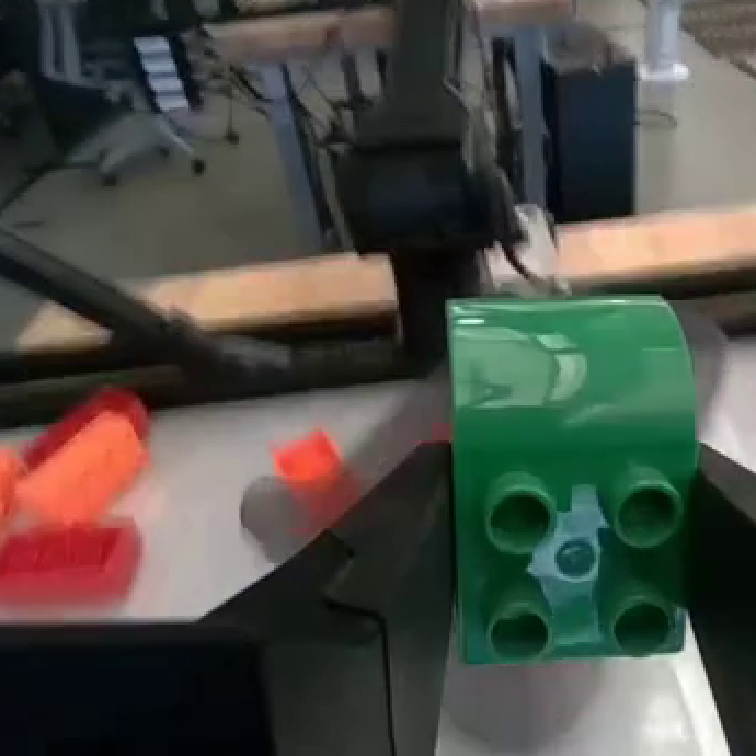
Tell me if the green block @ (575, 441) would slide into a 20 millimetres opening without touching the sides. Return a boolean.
False

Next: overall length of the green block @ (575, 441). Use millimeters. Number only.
47

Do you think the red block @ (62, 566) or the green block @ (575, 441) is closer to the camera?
green block

